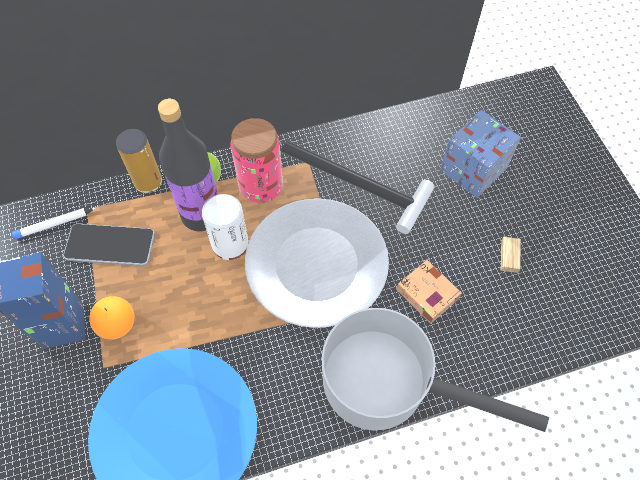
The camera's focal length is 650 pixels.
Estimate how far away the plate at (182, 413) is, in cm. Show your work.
Real size ≈ 25.1 cm
Opposite edges: (93, 413), (255, 413)
Apparent size = 255 − 93 = 162 px
Distance = focal length × real size / apparent size = 650 × 25.1 / 162 = 100.7 cm
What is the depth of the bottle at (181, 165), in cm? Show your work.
Real size ≈ 7.2 cm
Opposite edges: (164, 171), (208, 157)
Apparent size = √((208 − 164)² + (171 − 157)²) = 46 px
Distance = focal length × real size / apparent size = 650 × 7.2 / 46 = 101.7 cm
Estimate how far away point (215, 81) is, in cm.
155.6
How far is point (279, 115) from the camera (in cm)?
173.9
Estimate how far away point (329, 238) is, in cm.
116.7
